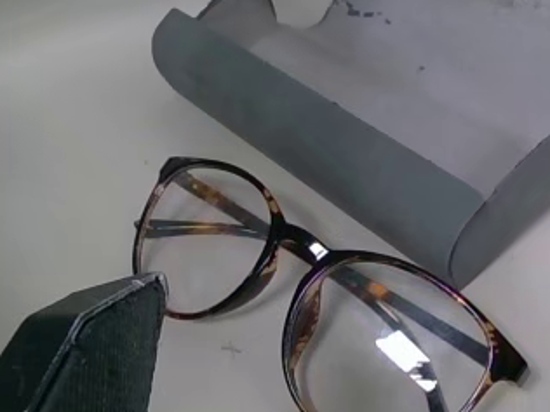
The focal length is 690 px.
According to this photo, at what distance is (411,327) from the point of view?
0.611 ft

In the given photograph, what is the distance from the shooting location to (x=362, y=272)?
0.667 feet

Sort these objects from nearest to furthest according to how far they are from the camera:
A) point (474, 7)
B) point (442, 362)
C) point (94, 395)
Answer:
point (94, 395), point (442, 362), point (474, 7)

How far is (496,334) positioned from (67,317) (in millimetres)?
133

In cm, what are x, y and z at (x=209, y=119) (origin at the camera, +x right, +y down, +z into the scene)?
(-2.5, -3.4, 27.7)

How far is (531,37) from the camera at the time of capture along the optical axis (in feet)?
0.810

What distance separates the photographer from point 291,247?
21.4cm

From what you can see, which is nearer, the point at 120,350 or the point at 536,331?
the point at 120,350

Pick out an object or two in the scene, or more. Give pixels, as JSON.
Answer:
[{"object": "round-lensed thin-framed glasses", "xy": [321, 317]}]

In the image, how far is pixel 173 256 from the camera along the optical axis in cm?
22.1

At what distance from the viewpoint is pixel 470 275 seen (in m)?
0.195

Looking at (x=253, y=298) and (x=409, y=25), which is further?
(x=409, y=25)

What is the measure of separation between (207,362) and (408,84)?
14.5 centimetres

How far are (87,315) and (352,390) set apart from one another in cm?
11.2

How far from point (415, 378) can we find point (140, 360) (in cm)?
10.3

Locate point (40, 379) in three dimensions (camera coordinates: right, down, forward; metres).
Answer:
(-0.022, 0.017, 0.067)

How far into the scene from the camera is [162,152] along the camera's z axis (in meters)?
0.264

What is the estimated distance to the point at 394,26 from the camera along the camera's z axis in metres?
0.291
